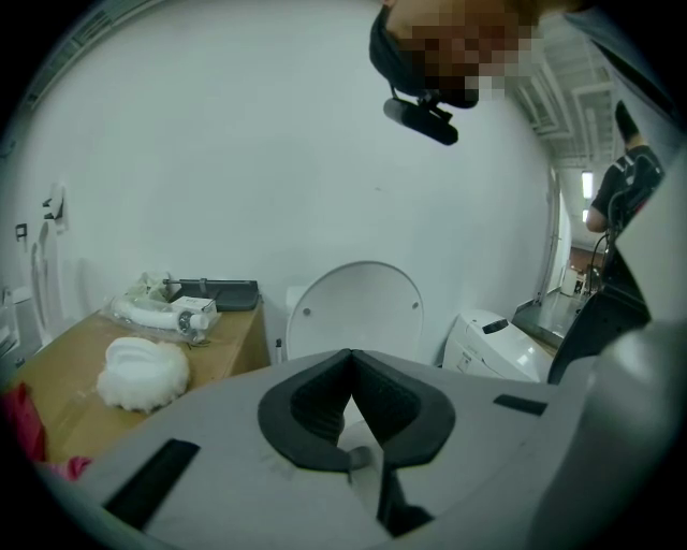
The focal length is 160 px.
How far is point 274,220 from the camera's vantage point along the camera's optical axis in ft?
1.51

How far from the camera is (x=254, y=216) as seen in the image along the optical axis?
0.44 meters

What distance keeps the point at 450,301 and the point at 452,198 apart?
0.51 m

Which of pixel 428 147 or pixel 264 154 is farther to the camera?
pixel 428 147

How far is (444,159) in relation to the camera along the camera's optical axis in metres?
0.55

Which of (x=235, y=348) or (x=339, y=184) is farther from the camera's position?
(x=339, y=184)

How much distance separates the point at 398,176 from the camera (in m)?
0.52

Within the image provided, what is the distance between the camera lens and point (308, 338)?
13.28 inches

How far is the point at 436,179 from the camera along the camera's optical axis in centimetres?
56.4

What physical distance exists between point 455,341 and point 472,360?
155 mm

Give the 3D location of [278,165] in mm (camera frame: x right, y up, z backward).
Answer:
(-200, 327, -420)

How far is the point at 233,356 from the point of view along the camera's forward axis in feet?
0.83

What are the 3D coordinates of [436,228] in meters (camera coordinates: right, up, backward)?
(0.388, 0.190, -0.618)

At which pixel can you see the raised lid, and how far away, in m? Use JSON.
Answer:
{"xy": [360, 313], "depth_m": 0.364}

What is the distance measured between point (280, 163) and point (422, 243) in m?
0.59

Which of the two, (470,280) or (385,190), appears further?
(470,280)

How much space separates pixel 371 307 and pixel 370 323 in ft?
0.14

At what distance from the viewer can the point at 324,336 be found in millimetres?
349
